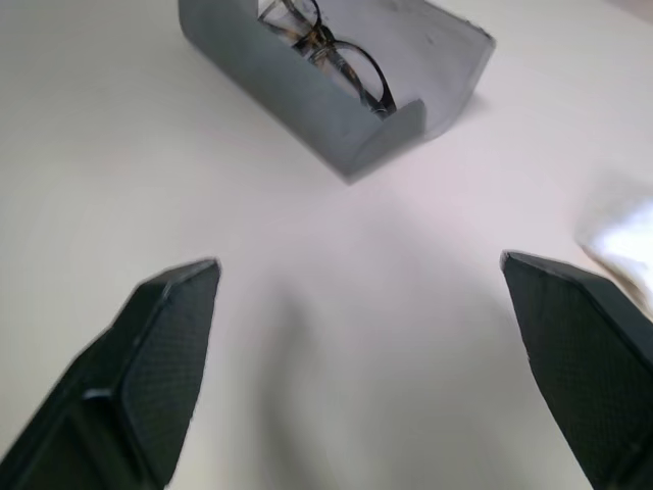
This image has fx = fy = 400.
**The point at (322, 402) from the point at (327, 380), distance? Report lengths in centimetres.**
roughly 0.8 centimetres

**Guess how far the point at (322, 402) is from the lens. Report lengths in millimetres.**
That's 131 millimetres.

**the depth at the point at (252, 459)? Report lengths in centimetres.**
About 11.5 centimetres from the camera.

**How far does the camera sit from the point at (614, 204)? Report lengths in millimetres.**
About 213 millimetres.

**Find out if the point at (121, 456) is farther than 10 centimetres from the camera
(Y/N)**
N

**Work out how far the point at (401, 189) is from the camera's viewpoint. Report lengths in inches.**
I'd say 7.9 inches.

